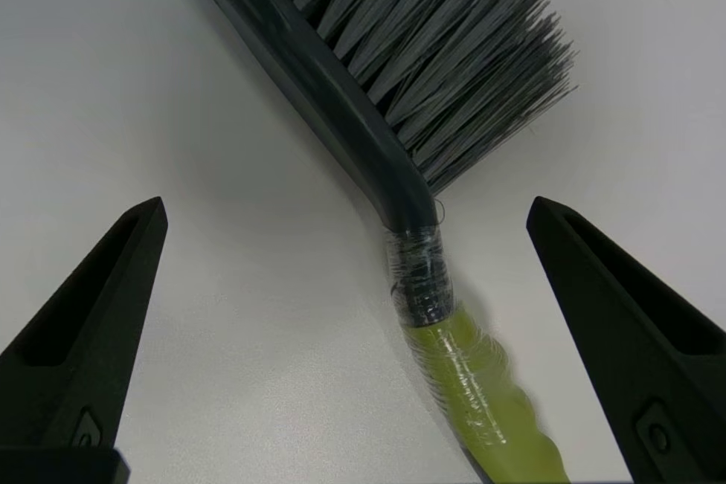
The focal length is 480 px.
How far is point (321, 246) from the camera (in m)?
0.178
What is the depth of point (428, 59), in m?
0.138
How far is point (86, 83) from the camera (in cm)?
16.8
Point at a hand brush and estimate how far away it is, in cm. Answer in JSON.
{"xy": [410, 50], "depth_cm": 13.5}
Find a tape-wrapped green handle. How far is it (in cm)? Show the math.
Location: (460, 357)
Endpoints: (449, 423), (517, 387)
Size in pixels = √((517 − 449)² + (423 − 387)²) = 77 px
Actual size ≈ 2.6 cm
Distance from the camera = focal length × actual size ÷ size in pixels = 480 × 2.6 ÷ 77 = 16.2 cm
